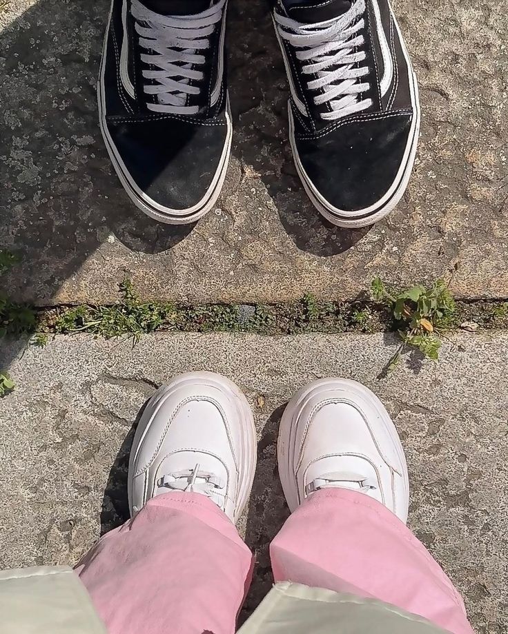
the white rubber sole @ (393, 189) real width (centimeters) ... 10.9
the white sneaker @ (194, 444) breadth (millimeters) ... 105
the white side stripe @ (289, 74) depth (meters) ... 0.591
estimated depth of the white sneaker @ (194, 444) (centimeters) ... 60.3
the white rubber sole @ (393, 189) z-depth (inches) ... 23.1
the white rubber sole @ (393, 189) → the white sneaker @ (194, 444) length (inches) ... 10.4
